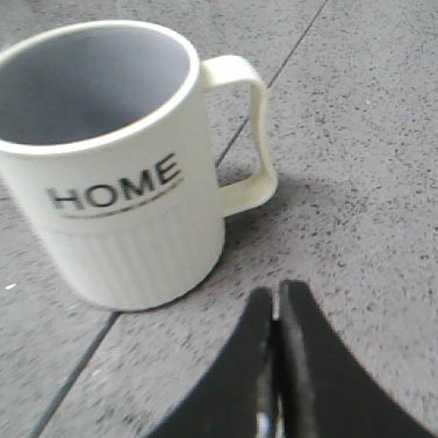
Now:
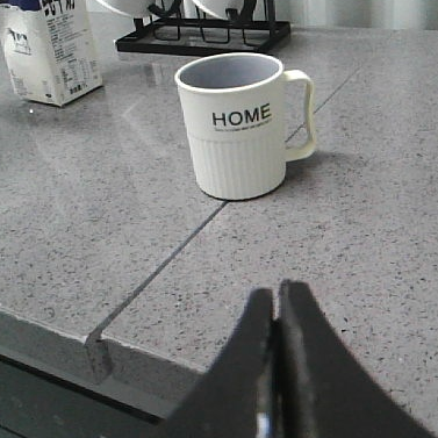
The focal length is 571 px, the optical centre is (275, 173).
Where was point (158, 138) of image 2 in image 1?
hidden
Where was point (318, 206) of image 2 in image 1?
hidden
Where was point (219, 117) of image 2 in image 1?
[65, 197]
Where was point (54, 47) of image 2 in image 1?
out of view
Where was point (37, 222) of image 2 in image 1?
out of view
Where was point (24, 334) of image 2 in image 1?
out of view
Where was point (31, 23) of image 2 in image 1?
out of view
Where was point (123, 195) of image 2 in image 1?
out of view
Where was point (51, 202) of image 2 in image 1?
out of view
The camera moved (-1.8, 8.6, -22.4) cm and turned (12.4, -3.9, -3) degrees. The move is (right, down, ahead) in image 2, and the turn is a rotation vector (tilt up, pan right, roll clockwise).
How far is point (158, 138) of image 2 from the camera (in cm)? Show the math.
Match in image 1: hidden, so can't triangulate
Depth ~ 57.0 cm
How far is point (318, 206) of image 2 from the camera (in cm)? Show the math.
Match in image 1: hidden, so can't triangulate
Depth ~ 44.1 cm
